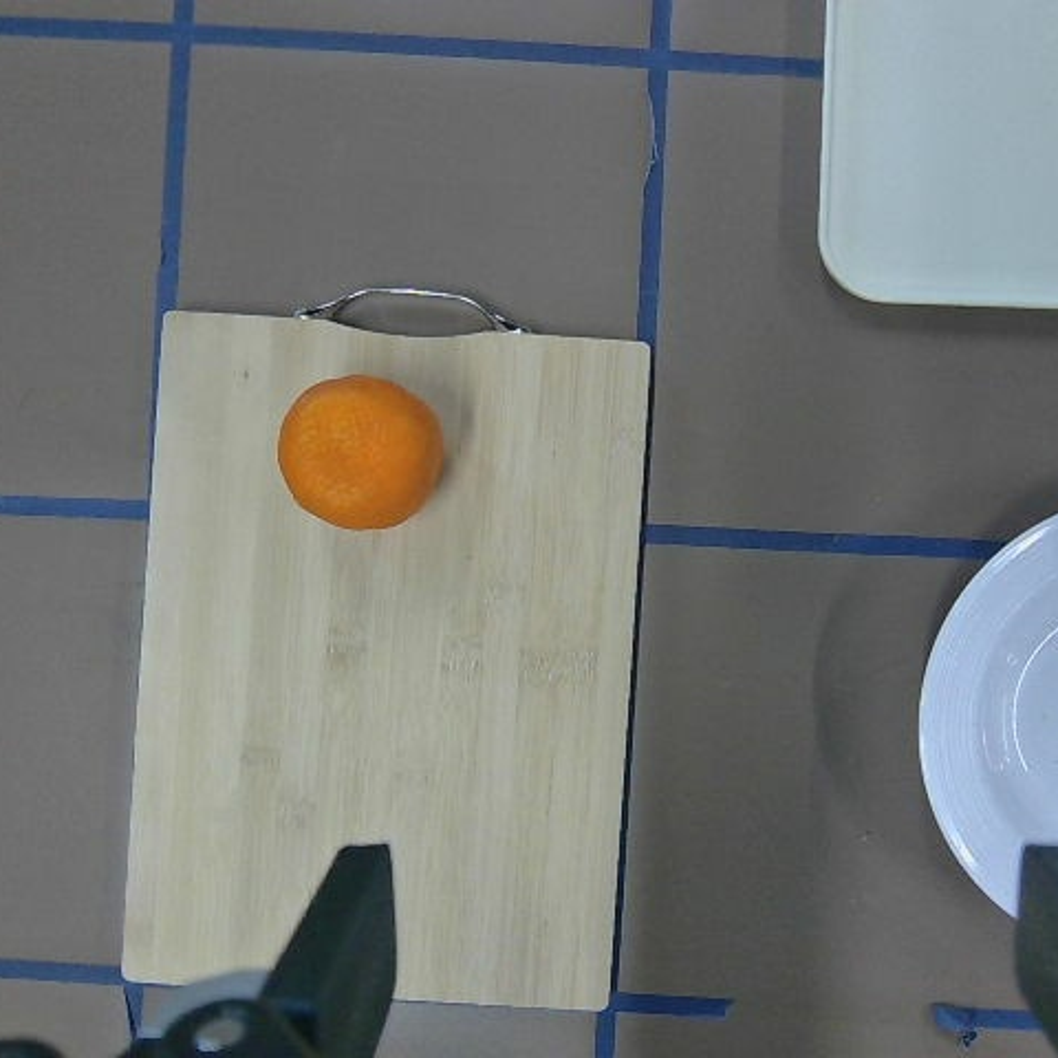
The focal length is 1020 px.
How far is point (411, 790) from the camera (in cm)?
51.2
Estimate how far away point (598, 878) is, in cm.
51.3
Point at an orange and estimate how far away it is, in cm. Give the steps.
Position in the image: (362, 450)
Edge pixels: (278, 452), (444, 452)
Span in pixels = 444 - 278 = 166 px
Actual span ~ 7.3 cm
Distance = focal length * actual span / span in pixels = 1020 * 7.3 / 166 = 44.9 cm
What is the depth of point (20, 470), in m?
0.523
